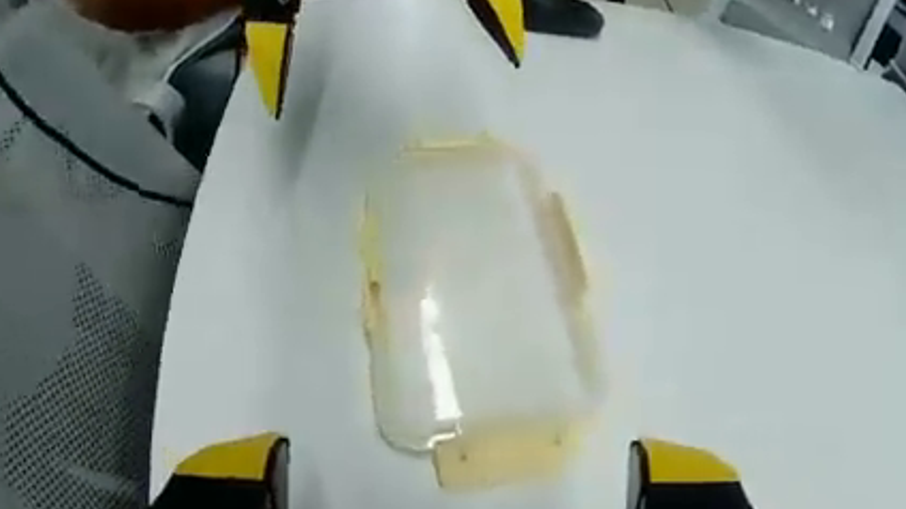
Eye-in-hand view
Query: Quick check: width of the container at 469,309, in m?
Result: Approximately 0.116 m
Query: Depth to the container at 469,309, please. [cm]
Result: Approximately 22.5 cm
